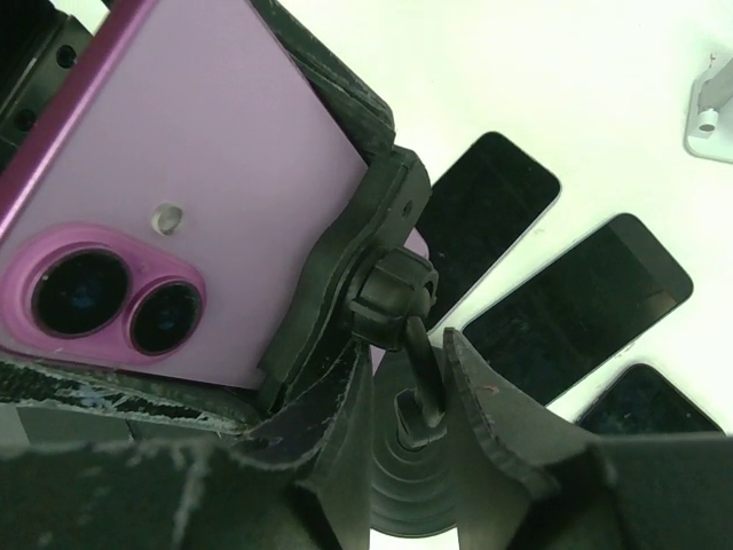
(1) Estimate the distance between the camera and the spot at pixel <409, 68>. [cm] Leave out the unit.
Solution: 38.2
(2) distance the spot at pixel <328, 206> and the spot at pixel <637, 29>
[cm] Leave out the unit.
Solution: 35.2
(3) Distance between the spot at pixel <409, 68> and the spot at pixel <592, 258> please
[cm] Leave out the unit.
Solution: 20.0
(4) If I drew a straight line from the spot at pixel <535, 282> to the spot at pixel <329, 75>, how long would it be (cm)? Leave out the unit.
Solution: 24.2
